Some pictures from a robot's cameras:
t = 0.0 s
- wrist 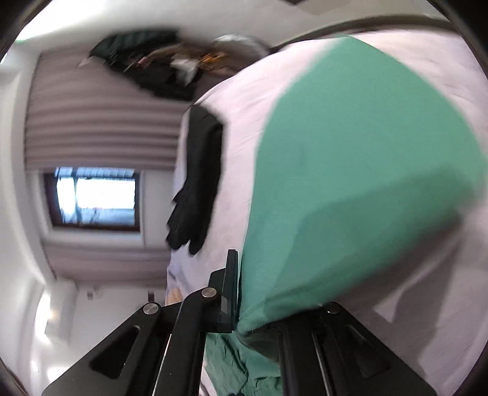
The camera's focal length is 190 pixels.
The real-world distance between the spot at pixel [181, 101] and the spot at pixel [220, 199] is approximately 138.6 centimeters.
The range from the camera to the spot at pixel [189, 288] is 79.4 centimeters.
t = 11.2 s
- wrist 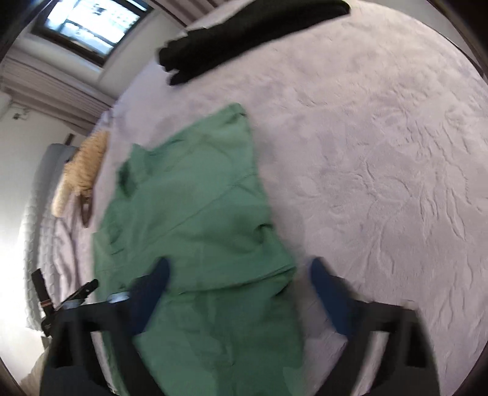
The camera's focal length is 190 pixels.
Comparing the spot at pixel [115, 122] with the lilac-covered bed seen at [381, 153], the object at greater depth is the spot at pixel [115, 122].
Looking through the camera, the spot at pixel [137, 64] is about 116.2 centimeters away.
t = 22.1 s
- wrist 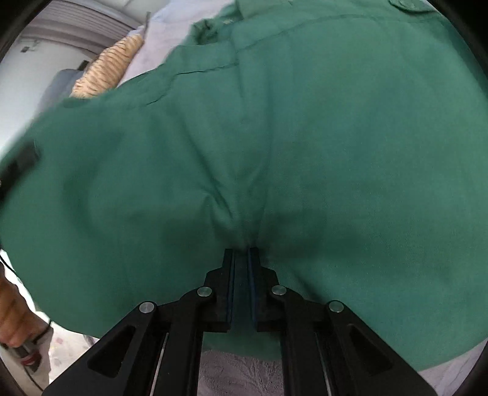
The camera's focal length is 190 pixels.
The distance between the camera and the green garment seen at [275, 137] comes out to 11.8 centimeters.
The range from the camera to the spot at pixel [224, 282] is 8.4 centimeters.
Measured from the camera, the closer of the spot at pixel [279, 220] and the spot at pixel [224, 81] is the spot at pixel [279, 220].
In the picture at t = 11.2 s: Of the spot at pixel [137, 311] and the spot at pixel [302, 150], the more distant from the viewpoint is the spot at pixel [302, 150].
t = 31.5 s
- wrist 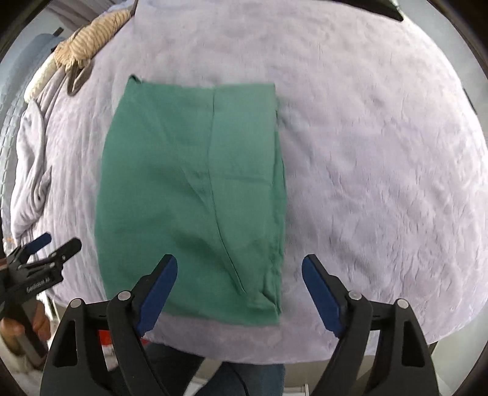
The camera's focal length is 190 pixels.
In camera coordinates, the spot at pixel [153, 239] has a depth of 18.7 centimeters.
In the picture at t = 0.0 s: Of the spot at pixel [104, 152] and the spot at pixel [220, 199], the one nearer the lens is the spot at pixel [220, 199].
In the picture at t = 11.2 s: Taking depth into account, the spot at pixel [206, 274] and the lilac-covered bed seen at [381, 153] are 20.6 centimeters apart.
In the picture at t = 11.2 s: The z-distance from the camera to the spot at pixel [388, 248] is 10.8 centimeters.
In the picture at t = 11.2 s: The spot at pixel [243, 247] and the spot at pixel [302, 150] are 10.9 centimeters apart.
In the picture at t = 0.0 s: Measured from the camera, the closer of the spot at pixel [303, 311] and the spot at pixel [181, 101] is the spot at pixel [303, 311].
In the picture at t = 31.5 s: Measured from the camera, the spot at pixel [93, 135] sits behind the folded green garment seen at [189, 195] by 10.9 centimeters.
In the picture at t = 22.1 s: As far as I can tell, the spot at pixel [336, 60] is 10.3 centimeters from the camera.
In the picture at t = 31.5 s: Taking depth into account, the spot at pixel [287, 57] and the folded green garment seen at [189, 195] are 25.1 centimeters apart.
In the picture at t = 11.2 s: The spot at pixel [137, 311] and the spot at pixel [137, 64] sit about 197.9 centimeters from each other.
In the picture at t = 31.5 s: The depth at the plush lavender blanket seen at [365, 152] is 18.6 centimeters.
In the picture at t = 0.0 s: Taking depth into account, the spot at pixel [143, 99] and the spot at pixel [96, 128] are 48.6 centimeters apart.
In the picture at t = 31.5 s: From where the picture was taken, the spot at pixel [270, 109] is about 17.7 centimeters away.
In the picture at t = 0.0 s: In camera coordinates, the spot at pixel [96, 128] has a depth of 114.7 centimeters.
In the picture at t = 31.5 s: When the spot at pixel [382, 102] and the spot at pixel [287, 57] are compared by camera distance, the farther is the spot at pixel [287, 57].
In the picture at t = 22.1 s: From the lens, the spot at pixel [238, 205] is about 11.8 centimeters away.
